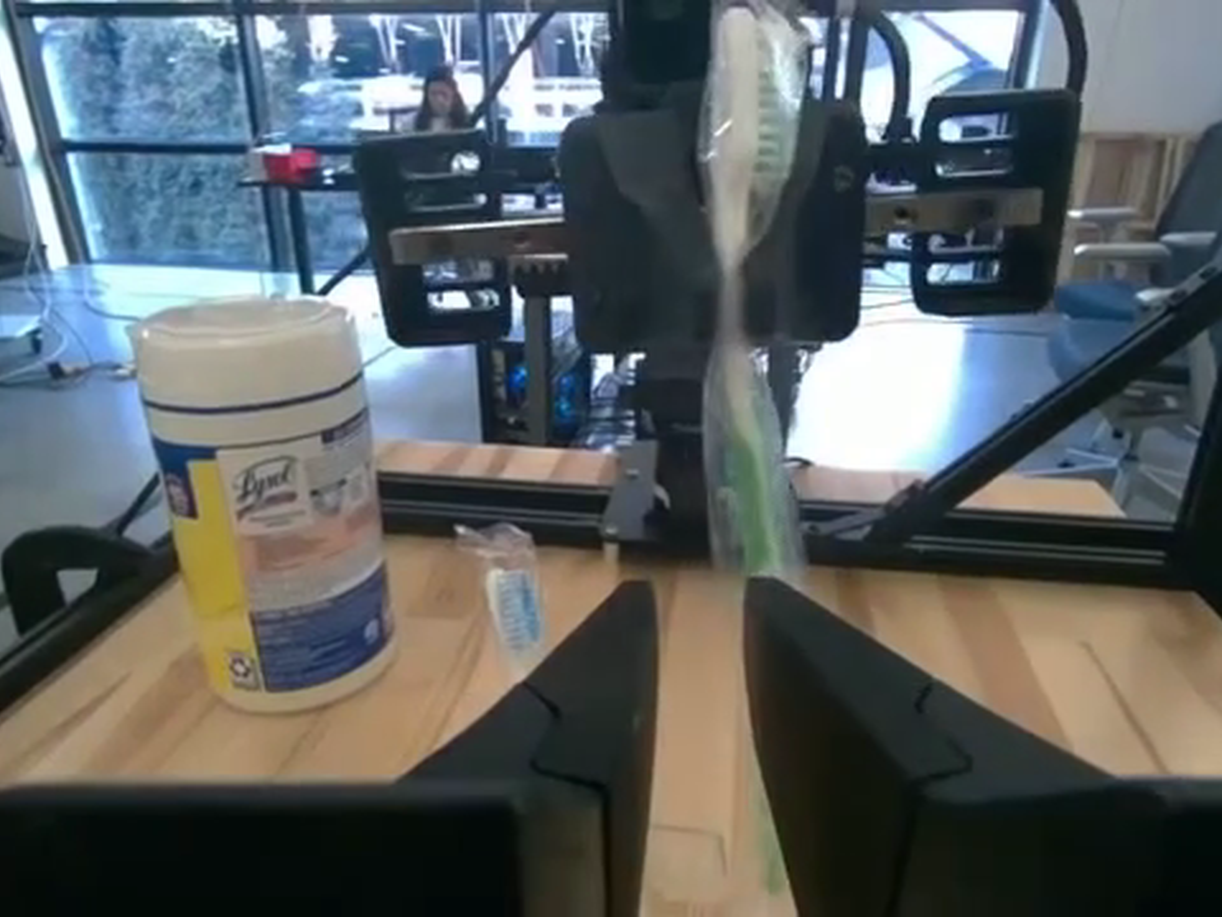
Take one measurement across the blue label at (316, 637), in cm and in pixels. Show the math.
True size ≈ 6.9 cm
Edge pixels: (260, 658), (384, 613)
Size in the image = √((384 - 260)² + (658 - 613)²) = 132 px
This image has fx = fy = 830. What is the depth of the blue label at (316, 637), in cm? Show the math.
Distance from the camera = focal length × true size / size in the image = 830 × 6.9 / 132 = 43.4 cm
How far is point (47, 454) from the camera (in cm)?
292.2
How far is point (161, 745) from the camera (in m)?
0.438
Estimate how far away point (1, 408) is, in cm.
331.5
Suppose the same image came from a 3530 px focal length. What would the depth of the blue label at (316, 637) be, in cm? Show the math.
Distance from the camera = focal length × true size / size in the image = 3530 × 6.9 / 132 = 184.5 cm
